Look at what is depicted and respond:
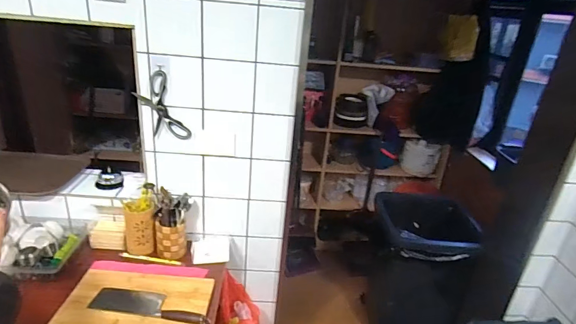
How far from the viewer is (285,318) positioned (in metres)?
2.111

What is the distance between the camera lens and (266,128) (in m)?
1.119

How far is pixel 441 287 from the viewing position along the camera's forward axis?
5.494 feet

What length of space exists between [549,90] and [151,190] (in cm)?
142.2

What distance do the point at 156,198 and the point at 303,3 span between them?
73.5 centimetres

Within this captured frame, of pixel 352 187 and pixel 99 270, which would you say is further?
pixel 352 187

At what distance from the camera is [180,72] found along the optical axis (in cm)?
102.5

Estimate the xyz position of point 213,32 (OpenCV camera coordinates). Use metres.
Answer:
(-0.202, -0.348, 0.987)

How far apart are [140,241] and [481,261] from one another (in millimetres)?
1334

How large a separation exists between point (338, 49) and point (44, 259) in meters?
1.656

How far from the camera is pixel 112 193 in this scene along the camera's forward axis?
4.088 feet

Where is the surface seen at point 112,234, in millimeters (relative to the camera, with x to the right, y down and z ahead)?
(-584, 240, 1218)

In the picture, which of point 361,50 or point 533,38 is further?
point 361,50

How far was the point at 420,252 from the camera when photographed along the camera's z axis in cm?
169.2

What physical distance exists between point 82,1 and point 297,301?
5.912 feet

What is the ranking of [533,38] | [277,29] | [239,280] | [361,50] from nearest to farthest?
[277,29] < [239,280] < [533,38] < [361,50]

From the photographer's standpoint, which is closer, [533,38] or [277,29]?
[277,29]

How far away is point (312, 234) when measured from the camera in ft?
8.454

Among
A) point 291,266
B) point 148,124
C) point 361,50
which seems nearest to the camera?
point 148,124

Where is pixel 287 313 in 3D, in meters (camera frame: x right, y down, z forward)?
(-0.004, 0.877, 2.114)

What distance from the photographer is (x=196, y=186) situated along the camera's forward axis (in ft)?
3.917

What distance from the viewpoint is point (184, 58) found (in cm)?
100.8

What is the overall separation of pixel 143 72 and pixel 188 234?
1.723 ft
